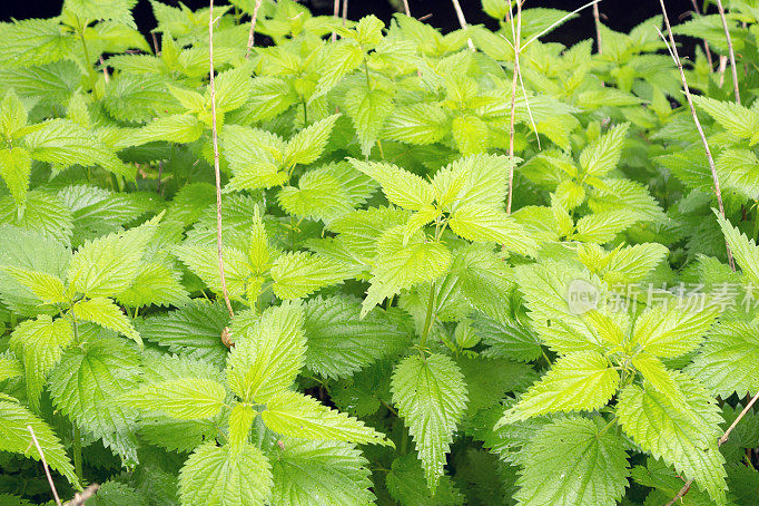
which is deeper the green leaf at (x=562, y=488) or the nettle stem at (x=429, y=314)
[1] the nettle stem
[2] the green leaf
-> 1
